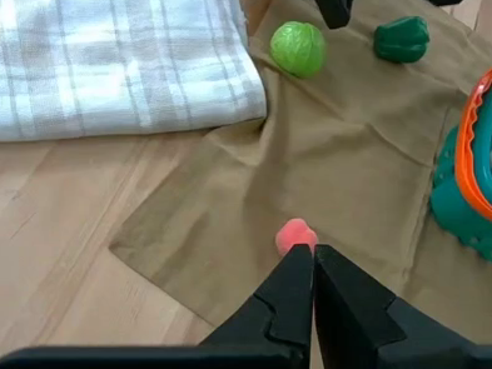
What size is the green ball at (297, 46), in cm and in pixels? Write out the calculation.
Physical size ≈ 4.7 cm
Edge pixels: (297, 21), (297, 75)
Apparent size = 75 - 21 = 54 px
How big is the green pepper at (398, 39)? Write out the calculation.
Physical size ≈ 5.4 cm
Edge pixels: (374, 39), (428, 39)
Apparent size = 428 - 374 = 54 px
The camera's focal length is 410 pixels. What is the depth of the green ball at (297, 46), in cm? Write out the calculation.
Depth = focal length × physical size / apparent size = 410 × 4.7 / 54 = 35.7 cm
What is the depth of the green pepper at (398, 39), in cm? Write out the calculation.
Depth = focal length × physical size / apparent size = 410 × 5.4 / 54 = 41.0 cm
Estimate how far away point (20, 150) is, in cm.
28.5
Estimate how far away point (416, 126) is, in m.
0.422
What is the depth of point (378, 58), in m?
0.436
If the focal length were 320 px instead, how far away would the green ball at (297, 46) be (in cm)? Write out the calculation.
Depth = focal length × physical size / apparent size = 320 × 4.7 / 54 = 27.9 cm
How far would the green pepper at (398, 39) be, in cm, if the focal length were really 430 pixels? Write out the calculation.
Depth = focal length × physical size / apparent size = 430 × 5.4 / 54 = 43.0 cm
